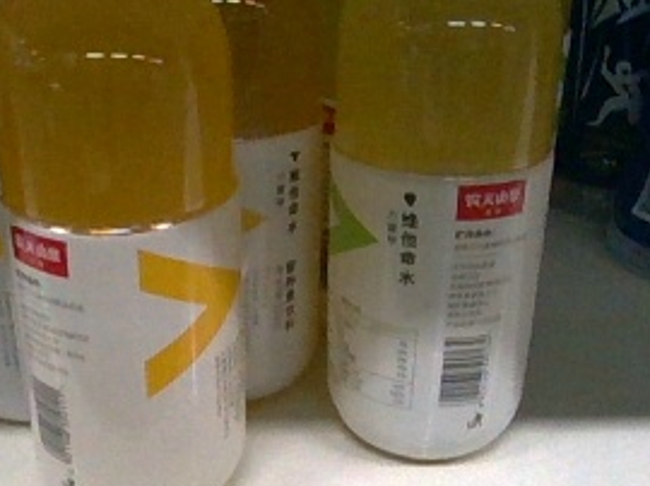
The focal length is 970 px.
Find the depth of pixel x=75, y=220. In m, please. Looks like 0.239 meters.
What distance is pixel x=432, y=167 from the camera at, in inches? Somewhere near 10.7 inches.
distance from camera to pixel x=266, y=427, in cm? Pixel x=266, y=427 sits about 32.6 centimeters away.
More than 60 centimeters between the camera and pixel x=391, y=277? Nope
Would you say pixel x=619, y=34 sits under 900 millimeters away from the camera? Yep
